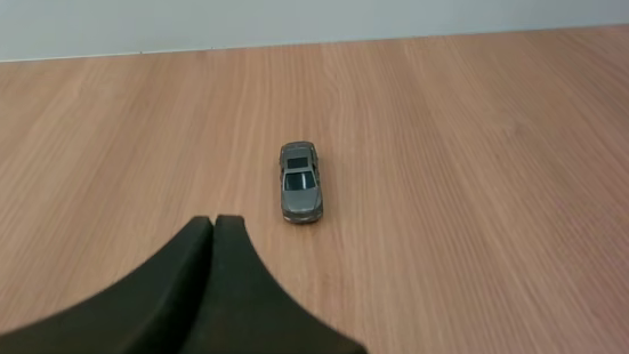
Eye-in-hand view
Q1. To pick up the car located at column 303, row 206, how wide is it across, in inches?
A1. ~1.0 in

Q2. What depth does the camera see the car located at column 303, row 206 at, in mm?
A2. ~274 mm

